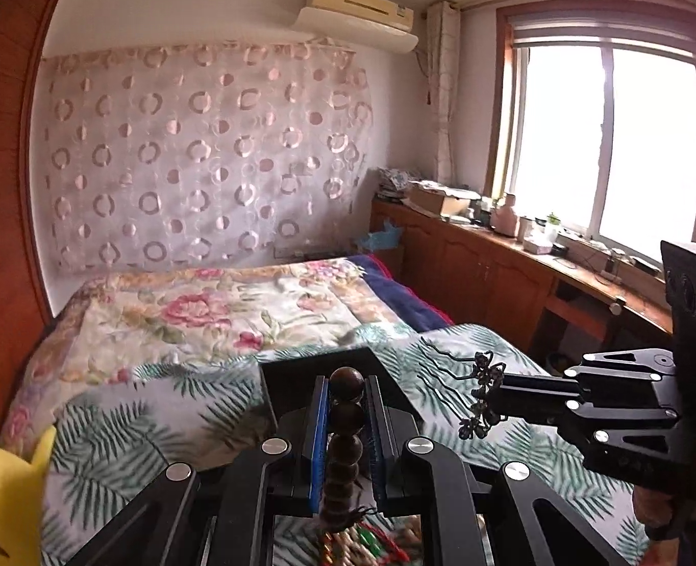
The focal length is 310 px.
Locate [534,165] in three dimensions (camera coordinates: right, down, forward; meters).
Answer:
(1.206, -0.786, 1.684)

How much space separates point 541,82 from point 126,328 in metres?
2.57

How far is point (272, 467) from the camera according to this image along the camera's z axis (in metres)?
0.07

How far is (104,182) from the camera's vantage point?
4.725ft

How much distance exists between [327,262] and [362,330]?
0.69 meters

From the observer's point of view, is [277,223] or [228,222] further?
[277,223]

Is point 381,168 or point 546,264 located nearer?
point 546,264

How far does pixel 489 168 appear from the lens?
1.84m

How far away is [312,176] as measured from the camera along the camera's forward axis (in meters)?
2.08

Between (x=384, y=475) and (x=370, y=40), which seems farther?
(x=370, y=40)

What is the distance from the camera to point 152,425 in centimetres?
26.8

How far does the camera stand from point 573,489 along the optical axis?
0.720 ft

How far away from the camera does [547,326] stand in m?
1.31

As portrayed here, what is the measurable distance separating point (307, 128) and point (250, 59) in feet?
2.11

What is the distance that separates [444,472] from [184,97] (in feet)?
7.00

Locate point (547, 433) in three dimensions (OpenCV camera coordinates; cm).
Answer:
(25.4, 18.4, 30.3)

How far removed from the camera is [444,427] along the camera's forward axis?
318 millimetres

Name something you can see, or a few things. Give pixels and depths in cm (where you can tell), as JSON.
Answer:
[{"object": "floral quilt", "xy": [204, 311], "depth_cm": 104.2}, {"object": "wooden counter", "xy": [501, 267], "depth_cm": 142.8}, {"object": "brown wooden bead bracelet", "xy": [345, 435]}]
